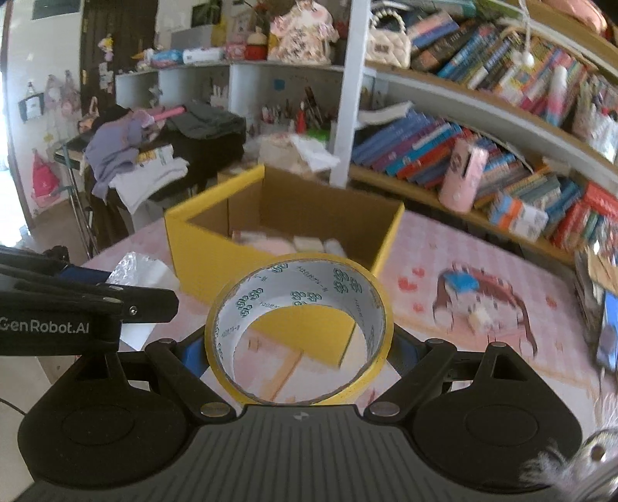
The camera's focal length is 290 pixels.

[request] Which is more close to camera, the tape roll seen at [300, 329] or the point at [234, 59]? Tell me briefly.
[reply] The tape roll seen at [300, 329].
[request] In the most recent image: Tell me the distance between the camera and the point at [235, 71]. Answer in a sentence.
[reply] I'd estimate 76.4 centimetres.
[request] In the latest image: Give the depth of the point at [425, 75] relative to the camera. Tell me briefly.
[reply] Maybe 50.8 centimetres.
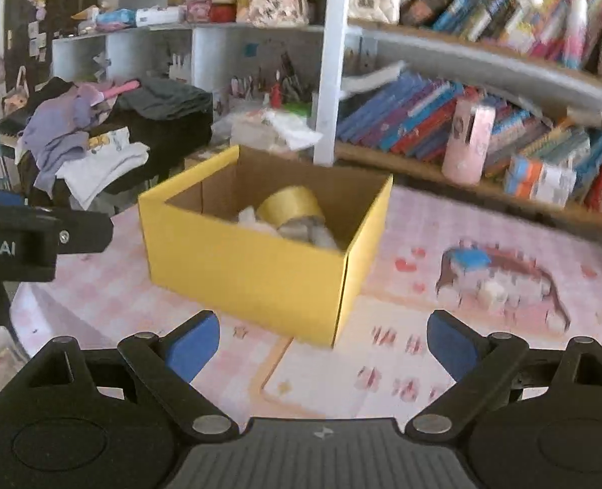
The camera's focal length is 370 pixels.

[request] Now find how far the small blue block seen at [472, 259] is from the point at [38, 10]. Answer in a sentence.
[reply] They're about 227.5 centimetres apart.
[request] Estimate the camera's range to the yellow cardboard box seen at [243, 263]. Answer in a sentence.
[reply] Its depth is about 36.2 centimetres.
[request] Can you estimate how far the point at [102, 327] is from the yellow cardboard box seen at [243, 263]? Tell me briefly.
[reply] Close to 18.4 centimetres.
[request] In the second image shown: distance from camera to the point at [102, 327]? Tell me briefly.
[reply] Roughly 37.2 centimetres from the viewpoint.
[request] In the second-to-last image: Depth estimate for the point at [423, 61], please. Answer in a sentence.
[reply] I'd estimate 52.4 centimetres.
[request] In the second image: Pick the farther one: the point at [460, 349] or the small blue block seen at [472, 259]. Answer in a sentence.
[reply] The small blue block seen at [472, 259] is the more distant one.
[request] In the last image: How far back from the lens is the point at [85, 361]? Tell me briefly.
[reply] 7.2 centimetres.
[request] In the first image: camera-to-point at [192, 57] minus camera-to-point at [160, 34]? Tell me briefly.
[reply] About -23.3 centimetres.
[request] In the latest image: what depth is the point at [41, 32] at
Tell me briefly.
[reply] Maybe 143.9 centimetres.
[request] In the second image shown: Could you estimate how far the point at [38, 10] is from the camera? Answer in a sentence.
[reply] I'd estimate 135.0 centimetres.
